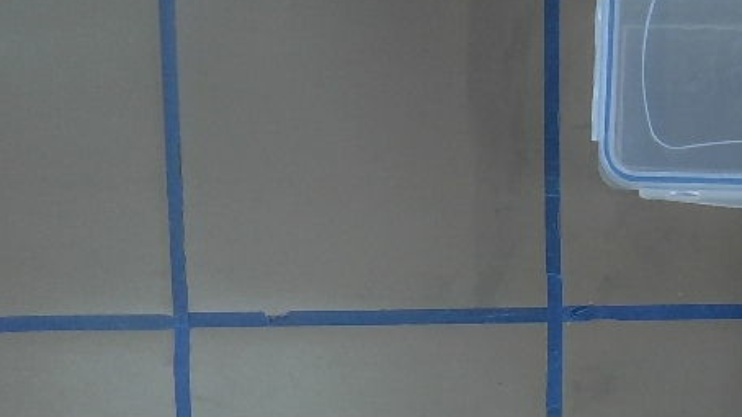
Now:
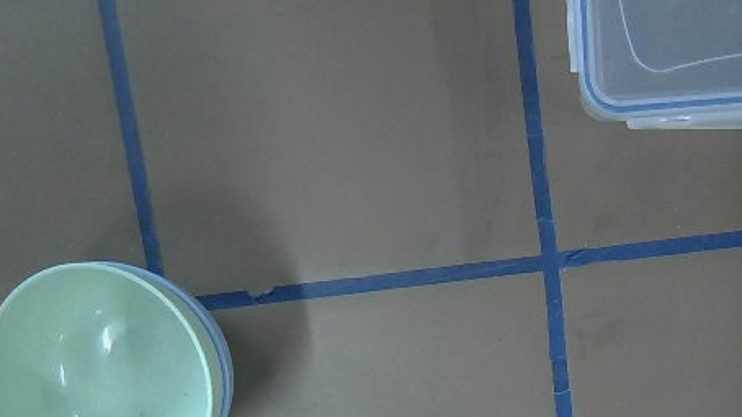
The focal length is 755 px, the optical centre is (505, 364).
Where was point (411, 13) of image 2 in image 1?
[448, 72]
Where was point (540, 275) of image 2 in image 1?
[544, 326]
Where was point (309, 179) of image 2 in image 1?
[336, 213]
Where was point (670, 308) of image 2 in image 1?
[665, 370]
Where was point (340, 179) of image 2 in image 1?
[365, 216]
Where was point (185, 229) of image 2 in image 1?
[212, 248]
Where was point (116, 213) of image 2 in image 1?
[149, 226]
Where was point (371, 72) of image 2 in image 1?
[405, 122]
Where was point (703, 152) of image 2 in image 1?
[709, 227]
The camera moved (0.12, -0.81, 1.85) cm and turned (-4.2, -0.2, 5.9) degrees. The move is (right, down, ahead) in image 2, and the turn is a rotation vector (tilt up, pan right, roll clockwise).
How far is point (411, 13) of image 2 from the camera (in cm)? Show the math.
Same point in image 1: (448, 72)
Lens distortion: small
Without the rotation = (448, 72) rotated by (4.2, 0.2, -5.9) degrees = (415, 14)
Disparity in x = 415 - 411 = 4 px, too small to triangulate
Depth ≈ 44.5 cm
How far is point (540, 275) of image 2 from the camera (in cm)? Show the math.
Same point in image 1: (544, 326)
Lens distortion: small
Without the rotation = (544, 326) rotated by (4.2, 0.2, -5.9) degrees = (540, 266)
Disparity in y = 266 - 275 = -9 px, too small to triangulate
Depth ≈ 47.4 cm
